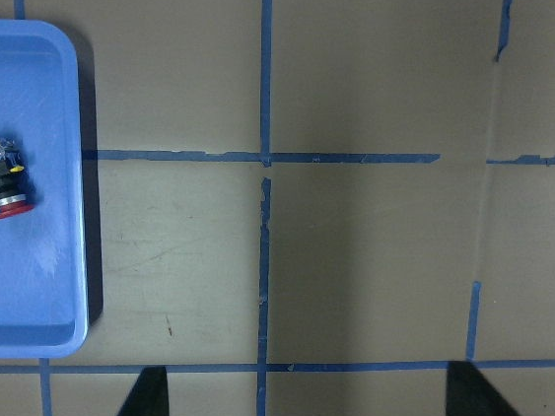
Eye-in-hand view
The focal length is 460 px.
- How far into the scene is the spot at [68, 174], counting from the camera?
- around 0.44m
- How far into the scene is the spot at [377, 151], counting from the camera?
- around 0.48m
- How far into the scene is the spot at [187, 176], counting from the camera?
- around 0.47m
- How far into the scene is the spot at [353, 395], counting from the camera?
- around 0.53m
- How far into the scene is the spot at [375, 54], counting from the camera?
- around 0.47m
- How far into the scene is the spot at [255, 166], counting from the camera?
- around 0.48m
- Please tell me the depth of the spot at [466, 112] as seen from the camera.
- around 0.48m
